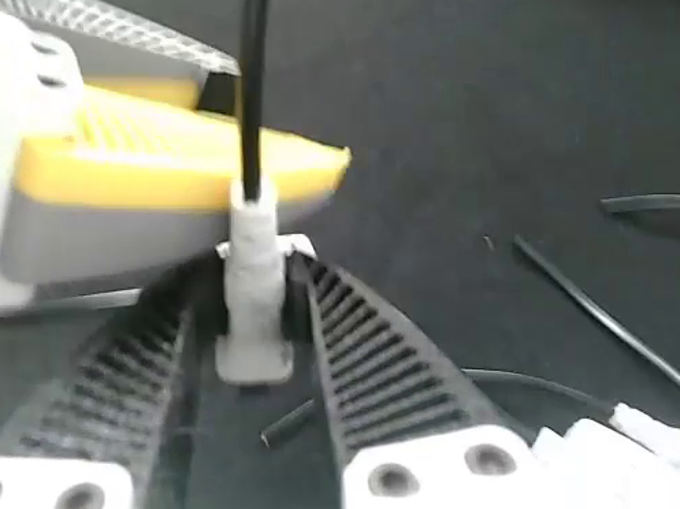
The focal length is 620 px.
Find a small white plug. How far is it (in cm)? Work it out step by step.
Location: (255, 355)
Endpoints: (225, 282), (285, 282)
Span in the image = 285 - 225 = 60 px
Actual span ≈ 1.1 cm
Distance = focal length × actual span / span in the image = 620 × 1.1 / 60 = 11.4 cm
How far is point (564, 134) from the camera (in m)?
0.31
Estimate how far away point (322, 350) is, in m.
0.10
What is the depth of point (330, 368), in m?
0.10
